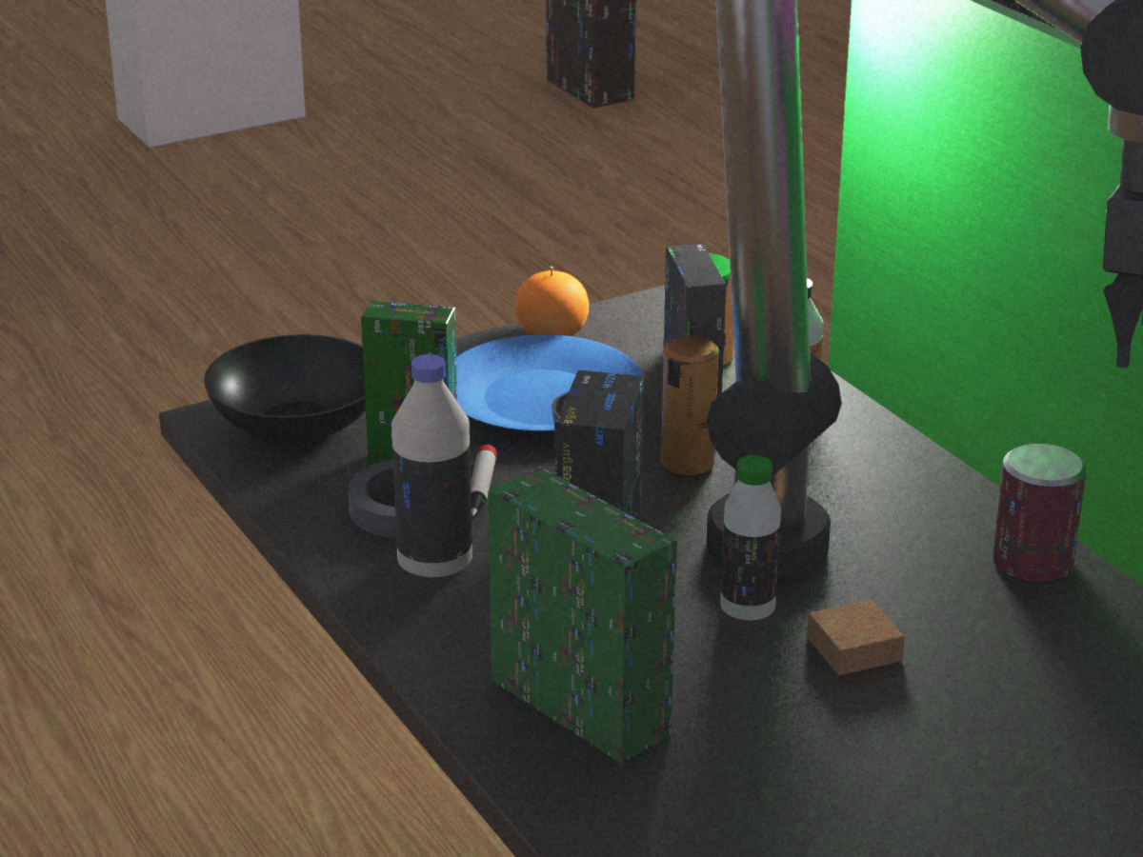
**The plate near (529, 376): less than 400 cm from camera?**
yes

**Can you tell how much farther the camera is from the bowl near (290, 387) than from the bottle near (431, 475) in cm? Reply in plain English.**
Relative to the bottle near (431, 475), the bowl near (290, 387) is further back by 35 cm.

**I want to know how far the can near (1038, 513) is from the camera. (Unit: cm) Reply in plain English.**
The can near (1038, 513) has a depth from the camera of 197 cm.

